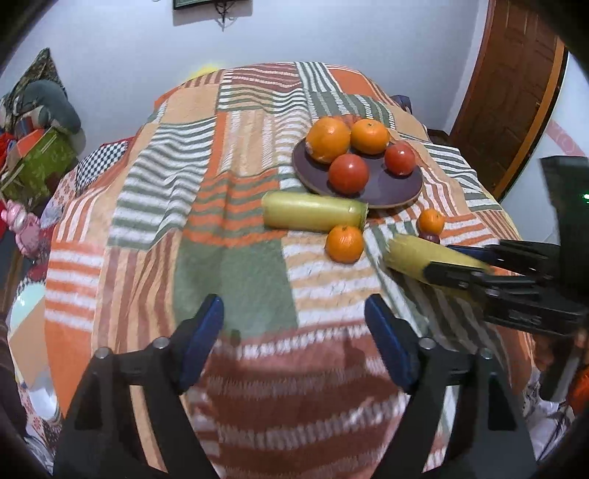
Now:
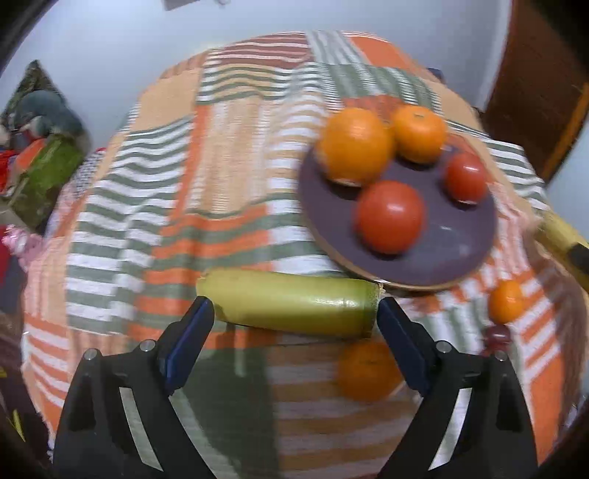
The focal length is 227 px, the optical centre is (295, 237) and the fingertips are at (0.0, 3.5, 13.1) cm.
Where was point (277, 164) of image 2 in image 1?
[279, 149]
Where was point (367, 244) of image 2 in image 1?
[336, 187]
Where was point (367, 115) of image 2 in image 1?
[335, 122]
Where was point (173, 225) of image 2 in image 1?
[209, 180]
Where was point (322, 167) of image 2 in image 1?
[308, 151]
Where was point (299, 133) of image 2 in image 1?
[293, 134]
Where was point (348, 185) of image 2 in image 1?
[324, 162]
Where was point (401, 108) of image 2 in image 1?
[360, 120]
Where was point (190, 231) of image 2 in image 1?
[226, 181]
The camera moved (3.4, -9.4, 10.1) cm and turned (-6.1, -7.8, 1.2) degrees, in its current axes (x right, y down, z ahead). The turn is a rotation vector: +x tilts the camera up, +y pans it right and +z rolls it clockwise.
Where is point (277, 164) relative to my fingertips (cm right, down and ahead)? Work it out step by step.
Same point in image 1: (279, 149)
Lens distortion: too large to triangulate
Estimated depth ≈ 19.7 cm
Right of the camera ≈ -1.7 cm
Down from the camera ≈ -6.7 cm
From the fingertips = (right, down, depth) − fingertips = (-1.7, -6.7, 19.7) − (0.0, 3.5, 13.1) = (-1.7, -10.2, 6.6) cm
Is that point where the fingertips would close? no
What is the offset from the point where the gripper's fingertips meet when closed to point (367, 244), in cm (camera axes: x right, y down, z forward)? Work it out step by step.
Same point in image 1: (336, 187)
Lens distortion: small
Without the rotation = (336, 187) rotated by (6.1, 7.8, -1.2) degrees = (369, 157)
Parallax in y = 157 − 244 = -87 px
Pixels from centre = 157 − 237 = -80 px
Depth = (focal length × move down − pixels from centre × move ahead) ÷ parallax = (227 × (-9.4) − (-80) × 10.1) ÷ (-87) = (-2133.8 − (-808)) ÷ (-87) = -1325.8 ÷ (-87) = 15.2 cm
Right of the camera ≈ 5.0 cm
Down from the camera ≈ 0.5 cm
From the fingertips = (right, down, depth) − fingertips = (5.0, 0.5, 15.2) − (0.0, 3.5, 13.1) = (5.0, -3.0, 2.1) cm
Is that point where the fingertips would close? no
